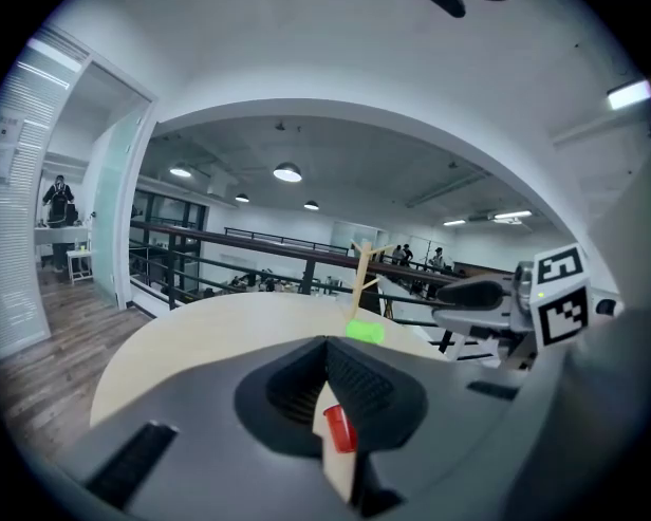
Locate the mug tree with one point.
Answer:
[360, 282]

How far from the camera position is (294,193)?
5.90m

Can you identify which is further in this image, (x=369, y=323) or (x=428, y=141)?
(x=428, y=141)

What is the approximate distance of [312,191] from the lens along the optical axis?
19.228ft

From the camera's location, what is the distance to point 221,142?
119.69 inches

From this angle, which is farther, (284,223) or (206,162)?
(284,223)

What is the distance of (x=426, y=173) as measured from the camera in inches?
137.78

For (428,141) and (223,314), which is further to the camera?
(428,141)

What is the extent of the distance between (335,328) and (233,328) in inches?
14.14

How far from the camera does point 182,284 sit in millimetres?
4746

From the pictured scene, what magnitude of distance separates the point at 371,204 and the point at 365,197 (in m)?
0.39

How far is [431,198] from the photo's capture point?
4.54m

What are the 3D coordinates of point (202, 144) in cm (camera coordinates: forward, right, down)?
(282.3, -305.9, -287.8)

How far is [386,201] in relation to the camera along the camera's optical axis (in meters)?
5.86

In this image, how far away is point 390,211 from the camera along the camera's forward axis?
6.01 metres

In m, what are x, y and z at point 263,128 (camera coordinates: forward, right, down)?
(2.643, -1.300, -2.772)

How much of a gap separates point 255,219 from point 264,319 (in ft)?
21.42

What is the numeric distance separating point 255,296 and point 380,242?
260.08 inches
